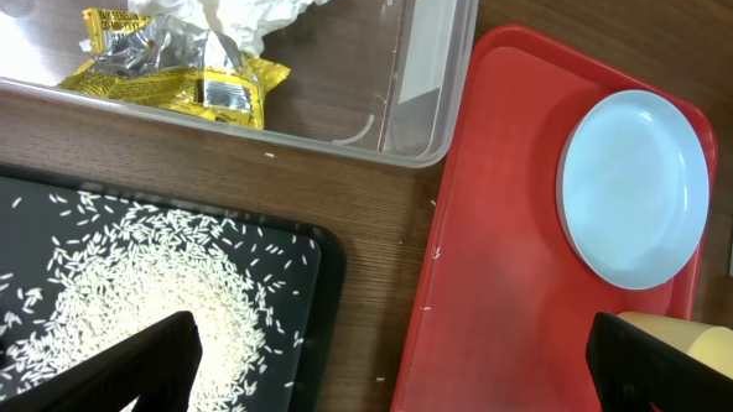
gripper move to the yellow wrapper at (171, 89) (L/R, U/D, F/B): 13 centimetres left, 2 centimetres up, 17 centimetres forward
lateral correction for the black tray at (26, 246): left
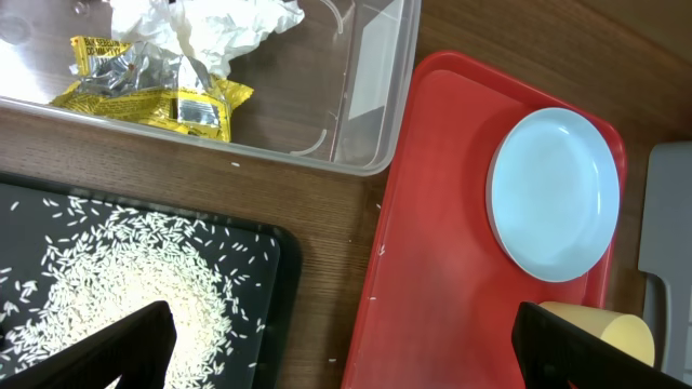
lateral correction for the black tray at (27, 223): left
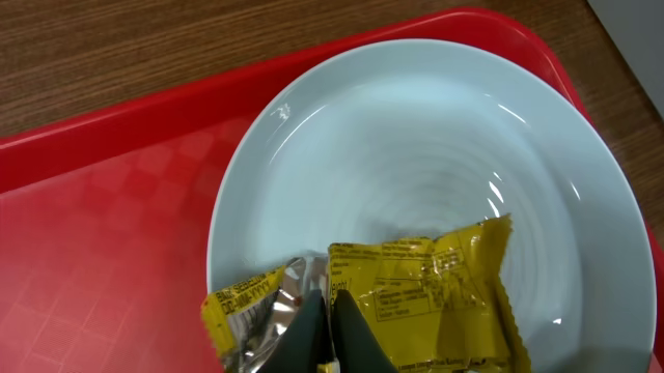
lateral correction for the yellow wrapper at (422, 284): right
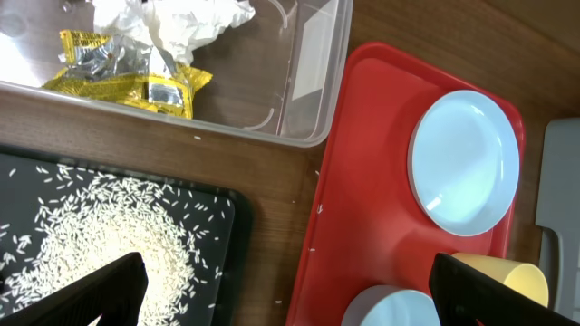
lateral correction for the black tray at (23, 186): left
